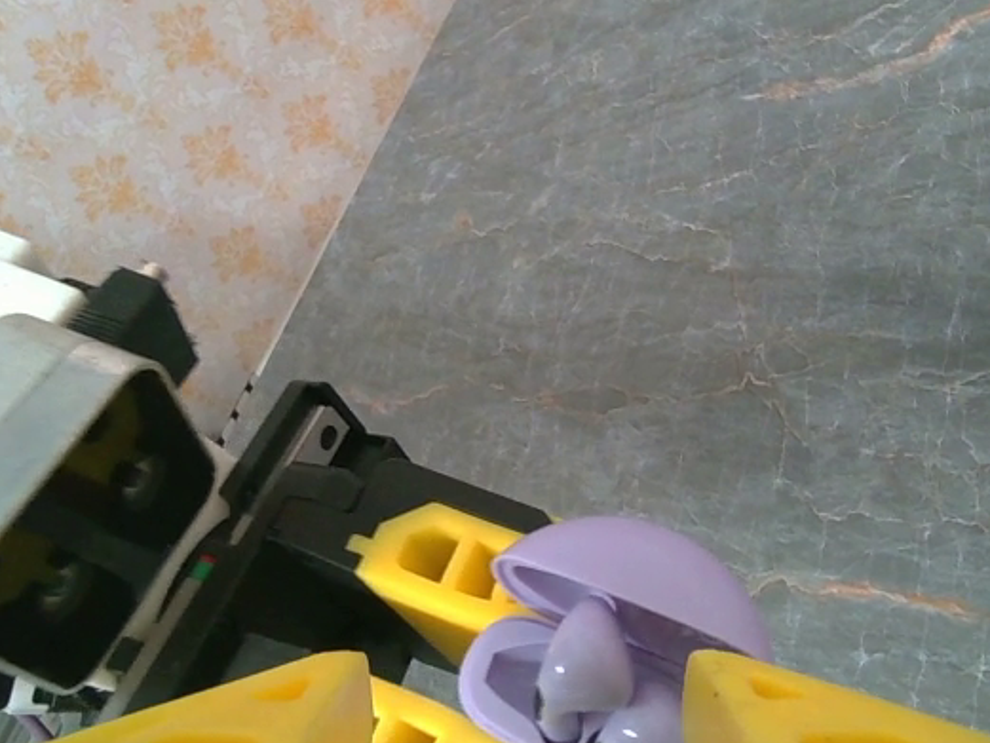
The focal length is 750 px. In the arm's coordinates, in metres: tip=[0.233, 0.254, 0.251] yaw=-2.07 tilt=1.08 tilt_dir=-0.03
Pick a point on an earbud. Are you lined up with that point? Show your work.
Earbud: pixel (586, 675)
Going straight down, the gripper lands at: (606, 692)
Error right in the picture ≈ -0.002 m
Error up in the picture ≈ 0.002 m
Picture right, in the arm's axes = (cos(yaw), sin(yaw)) = (cos(-2.07), sin(-2.07)) = (-0.479, -0.878)
Picture up, in the arm's axes = (-sin(yaw), cos(yaw)) = (0.878, -0.479)
Move = error right × picture right + error up × picture up = -0.002 × (-0.479, -0.878) + 0.002 × (0.878, -0.479) = (0.003, 0.001) m
Goal = tip + move = (0.233, 0.254) + (0.003, 0.001) = (0.236, 0.255) m
Distance to move = √(0.003² + 0.001²) = 0.003 m
Lined up (within 0.02 m)? 0.003 < 0.02, so yes
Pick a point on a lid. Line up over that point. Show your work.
Lid: pixel (679, 601)
Going straight down, the gripper lands at: (606, 692)
Error right in the picture ≈ 0.010 m
Error up in the picture ≈ 0.012 m
Picture right, in the arm's axes = (cos(yaw), sin(yaw)) = (cos(-2.07), sin(-2.07)) = (-0.479, -0.878)
Picture up, in the arm's axes = (-sin(yaw), cos(yaw)) = (0.878, -0.479)
Move = error right × picture right + error up × picture up = 0.010 × (-0.479, -0.878) + 0.012 × (0.878, -0.479) = (0.006, -0.015) m
Goal = tip + move = (0.233, 0.254) + (0.006, -0.015) = (0.239, 0.239) m
Distance to move = √(0.006² + (-0.015)²) = 0.016 m
Lined up already (within 0.02 m)? 0.016 < 0.02, so yes
